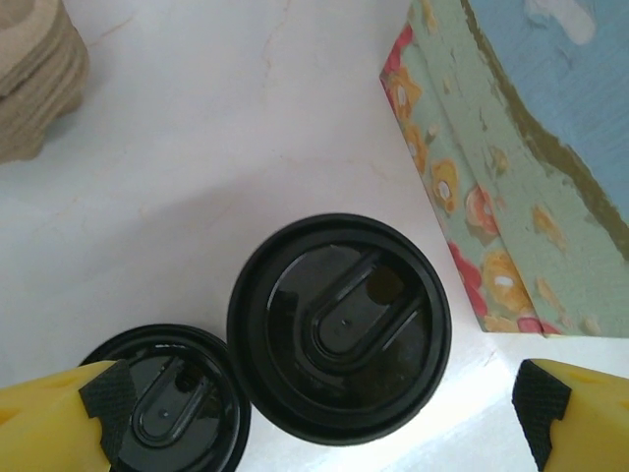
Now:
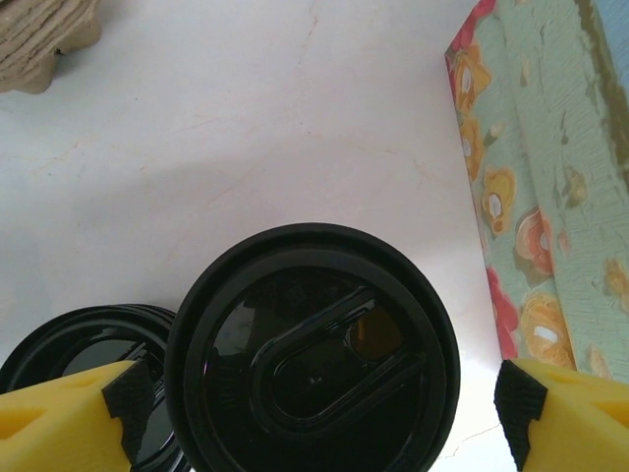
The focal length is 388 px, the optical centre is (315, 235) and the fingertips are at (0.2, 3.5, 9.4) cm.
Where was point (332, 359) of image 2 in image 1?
[359, 307]
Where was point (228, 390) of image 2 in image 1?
[286, 348]
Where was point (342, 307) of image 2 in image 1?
[355, 269]
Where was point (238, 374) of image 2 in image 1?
[291, 333]
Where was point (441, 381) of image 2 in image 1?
[437, 310]
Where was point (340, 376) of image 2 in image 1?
[367, 318]
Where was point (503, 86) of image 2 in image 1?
[432, 96]
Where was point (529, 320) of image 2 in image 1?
[489, 274]
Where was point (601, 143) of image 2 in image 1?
[509, 124]
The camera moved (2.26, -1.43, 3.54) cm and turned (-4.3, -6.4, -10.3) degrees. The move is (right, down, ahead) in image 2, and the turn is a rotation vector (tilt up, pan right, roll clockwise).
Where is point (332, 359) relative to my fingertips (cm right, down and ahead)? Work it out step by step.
In image 1: (359, 307)
Lens distortion: small
With the camera's turn undone = (359, 307) rotated by (4.3, 6.4, 10.3) degrees = (391, 289)
Shift in y = 289 - 359 = -70 px
Pixels from centre = 289 - 235 = 54 px
Depth = (focal length * move down - pixels from centre * move ahead) / shift = (388 * (-1.43) - 54 * 3.54) / (-70) = (-554.84 - 191.16) / (-70) = -746 / (-70) = 10.7 cm
Right of the camera = (x - centre x) * depth / focal length = (332 - 315) * 10.7 / 388 = 0.5 cm
Down from the camera = (y - centre y) * depth / focal length = (359 - 235) * 10.7 / 388 = 3.4 cm
Offset = (right, down, depth) - fingertips = (0.5, 3.4, 10.7) - (0.2, 3.5, 9.4) = (0.3, -0.1, 1.3) cm
Is that point where the fingertips would close? maybe
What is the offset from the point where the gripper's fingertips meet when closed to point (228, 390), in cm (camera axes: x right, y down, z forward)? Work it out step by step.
In image 1: (286, 348)
Lens distortion: small
With the camera's turn undone = (286, 348) rotated by (4.3, 6.4, 10.3) degrees = (313, 314)
Shift in x = 313 - 228 = 85 px
Pixels from centre = 313 - 315 = -2 px
Depth = (focal length * move right - pixels from centre * move ahead) / shift = (388 * 2.26 - (-2) * 3.54) / 85 = (876.88 - (-7.08)) / 85 = 883.96 / 85 = 10.4 cm
Right of the camera = (x - centre x) * depth / focal length = (228 - 315) * 10.4 / 388 = -2.3 cm
Down from the camera = (y - centre y) * depth / focal length = (390 - 235) * 10.4 / 388 = 4.2 cm
Offset = (right, down, depth) - fingertips = (-2.3, 4.2, 10.4) - (0.2, 3.5, 9.4) = (-2.5, 0.7, 1.0) cm
Is that point where the fingertips would close? maybe
